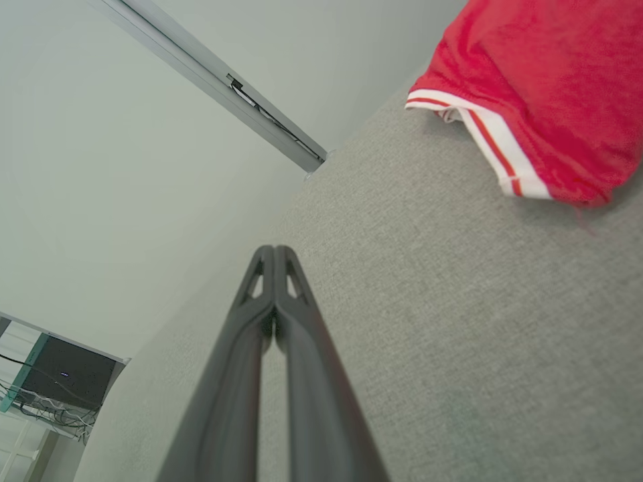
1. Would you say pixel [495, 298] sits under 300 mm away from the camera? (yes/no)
Yes.
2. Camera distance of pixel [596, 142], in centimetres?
About 14.8 cm.
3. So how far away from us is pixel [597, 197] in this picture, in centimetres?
About 14.9 cm.
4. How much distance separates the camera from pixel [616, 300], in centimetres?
About 14.1 cm.
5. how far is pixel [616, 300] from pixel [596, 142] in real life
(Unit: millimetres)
About 66 mm.
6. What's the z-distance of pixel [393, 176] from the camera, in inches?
About 11.2 in.
